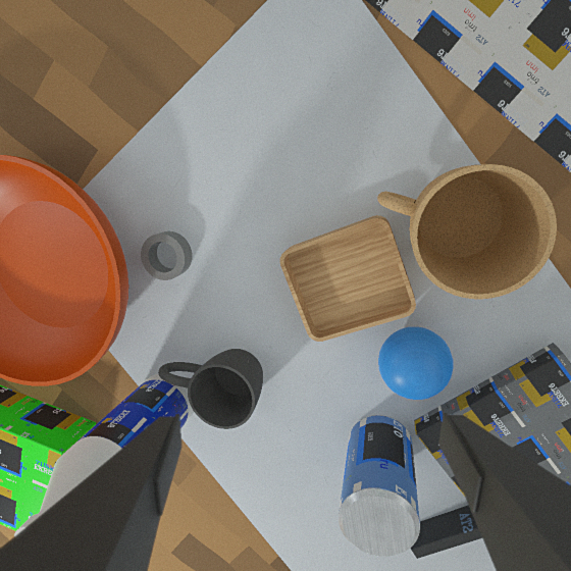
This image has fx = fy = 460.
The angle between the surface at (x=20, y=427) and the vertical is 0 deg.
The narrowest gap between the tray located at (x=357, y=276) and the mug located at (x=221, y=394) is 6.7 centimeters.
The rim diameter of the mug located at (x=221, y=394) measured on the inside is 6.4 centimeters.
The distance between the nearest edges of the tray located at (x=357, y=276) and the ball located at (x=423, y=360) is 1.0 centimeters.
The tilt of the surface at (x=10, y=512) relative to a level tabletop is 0 deg.
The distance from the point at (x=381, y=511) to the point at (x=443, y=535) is 14.8 centimeters.
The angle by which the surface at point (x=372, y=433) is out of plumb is 0 deg.
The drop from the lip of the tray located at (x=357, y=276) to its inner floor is 2.1 centimeters.
